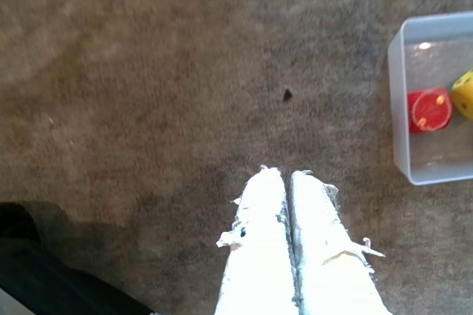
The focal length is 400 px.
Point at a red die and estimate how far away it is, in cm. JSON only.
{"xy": [428, 101], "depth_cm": 44.8}
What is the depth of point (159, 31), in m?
0.490
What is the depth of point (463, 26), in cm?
46.3
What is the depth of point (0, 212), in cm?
46.5
